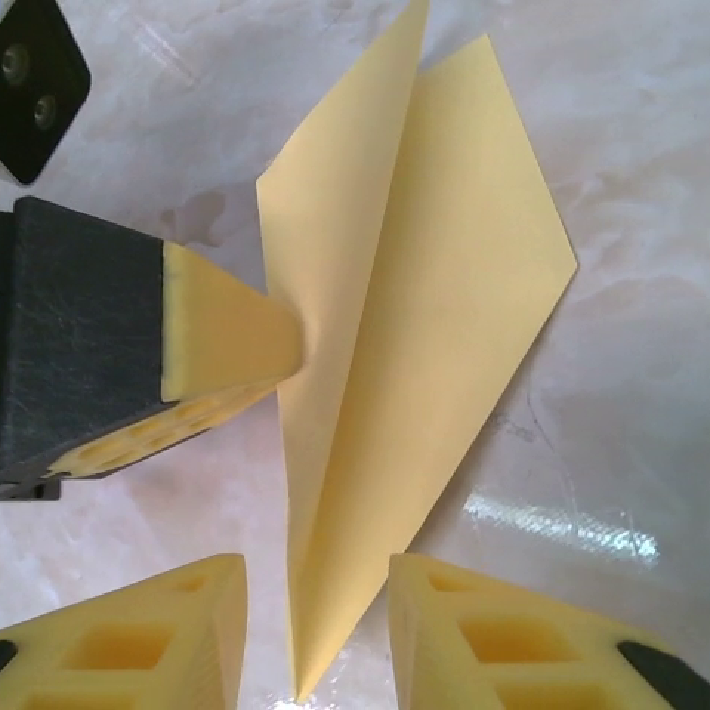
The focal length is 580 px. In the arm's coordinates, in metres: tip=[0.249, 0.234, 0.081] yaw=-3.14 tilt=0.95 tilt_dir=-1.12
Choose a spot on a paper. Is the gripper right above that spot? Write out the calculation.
Paper: at (451, 237)
Where the gripper would land: (462, 582)
Offset right in the image ≈ 0.007 m
Offset up in the image ≈ 0.101 m
Image right, in the arm's axes = (cos(yaw), sin(yaw)) = (cos(-3.14), sin(-3.14)) = (-1.000, -0.002)
Image up, in the arm's axes = (-sin(yaw), cos(yaw)) = (0.002, -1.000)
Move = offset right × image right + offset up × image up = 0.007 × (-1.000, -0.002) + 0.101 × (0.002, -1.000) = (-0.007, -0.101) m
Target = tip + move = (0.249, 0.234) + (-0.007, -0.101) = (0.242, 0.133) m
Length of the move = √((-0.007)² + (-0.101)²) = 0.101 m
Lined up (within 0.02 m)? 0.101 ≥ 0.02, so no
